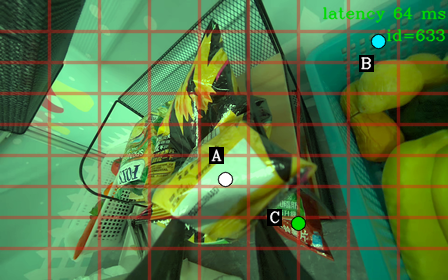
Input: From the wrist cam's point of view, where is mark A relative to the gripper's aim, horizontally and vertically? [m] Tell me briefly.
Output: 0.004 metres to the right and 0.034 metres up, then it's aligned.
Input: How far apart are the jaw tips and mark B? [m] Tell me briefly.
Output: Close to 0.309 metres.
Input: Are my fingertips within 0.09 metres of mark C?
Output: No
